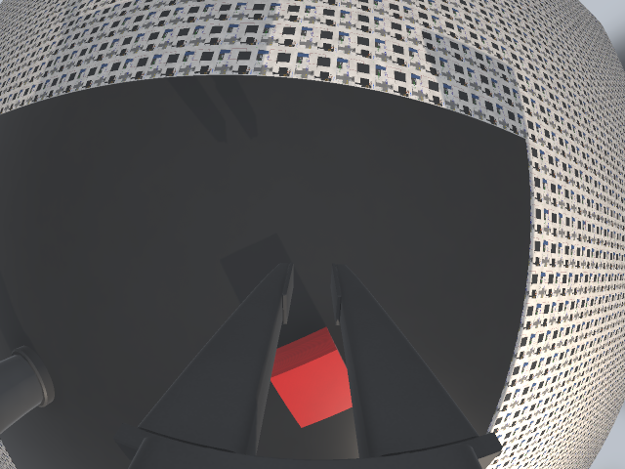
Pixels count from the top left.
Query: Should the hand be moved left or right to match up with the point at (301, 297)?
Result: Left.
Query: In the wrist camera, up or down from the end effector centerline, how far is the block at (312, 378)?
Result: 0.083 metres down.
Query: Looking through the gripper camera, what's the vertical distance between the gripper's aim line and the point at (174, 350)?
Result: 0.100 metres down.
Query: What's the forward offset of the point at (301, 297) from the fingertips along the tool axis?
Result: 0.064 metres.
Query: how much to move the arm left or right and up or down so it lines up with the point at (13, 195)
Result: 0.412 metres to the left, then 0.065 metres up.
